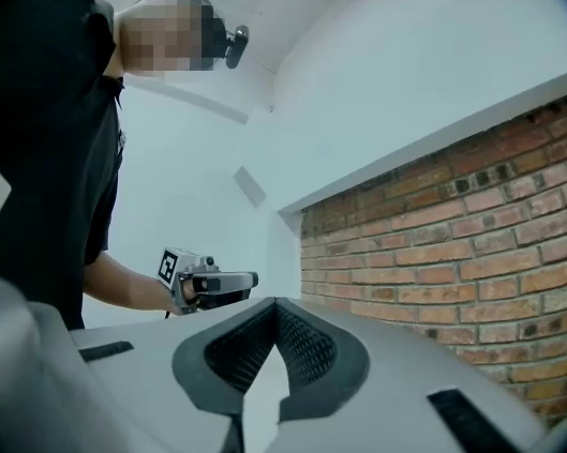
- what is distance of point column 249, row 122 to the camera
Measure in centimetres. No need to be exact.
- 105 cm
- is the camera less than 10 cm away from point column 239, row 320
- yes
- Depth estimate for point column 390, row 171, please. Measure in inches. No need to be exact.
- 21 in
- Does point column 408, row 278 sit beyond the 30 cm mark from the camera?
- yes
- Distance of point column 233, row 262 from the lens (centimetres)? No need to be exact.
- 81 cm
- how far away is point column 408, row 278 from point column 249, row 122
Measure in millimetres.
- 1294 mm
